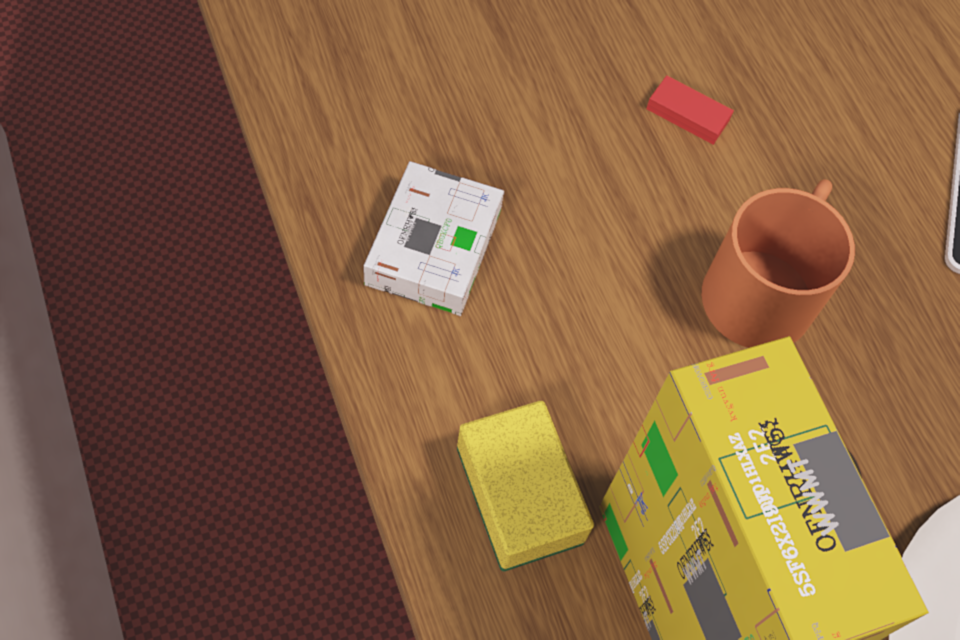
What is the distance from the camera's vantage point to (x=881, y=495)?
0.731m

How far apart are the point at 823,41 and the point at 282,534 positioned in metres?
1.020

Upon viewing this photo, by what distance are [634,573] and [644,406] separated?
0.119m

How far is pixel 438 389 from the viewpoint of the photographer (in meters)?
0.743

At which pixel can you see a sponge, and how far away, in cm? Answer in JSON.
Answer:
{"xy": [523, 485], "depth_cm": 67.6}

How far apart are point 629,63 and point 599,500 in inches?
13.90

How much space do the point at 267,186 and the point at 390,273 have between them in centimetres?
12.4

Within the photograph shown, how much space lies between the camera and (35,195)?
1812 mm

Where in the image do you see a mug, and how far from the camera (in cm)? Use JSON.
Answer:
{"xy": [784, 256], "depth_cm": 79.8}

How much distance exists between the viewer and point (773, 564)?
1.617 ft

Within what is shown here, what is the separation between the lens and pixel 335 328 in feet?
2.485

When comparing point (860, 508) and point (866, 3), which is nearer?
point (860, 508)

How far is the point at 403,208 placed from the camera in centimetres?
77.2

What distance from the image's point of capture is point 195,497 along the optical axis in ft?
5.269

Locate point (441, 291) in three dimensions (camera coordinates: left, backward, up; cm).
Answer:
(2.5, -74.7, 1.9)

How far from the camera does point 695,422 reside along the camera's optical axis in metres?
0.521

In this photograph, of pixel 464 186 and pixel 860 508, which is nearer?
pixel 860 508

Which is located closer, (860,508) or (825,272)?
(860,508)

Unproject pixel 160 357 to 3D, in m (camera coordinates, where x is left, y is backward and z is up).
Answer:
(0.475, -1.700, -0.056)
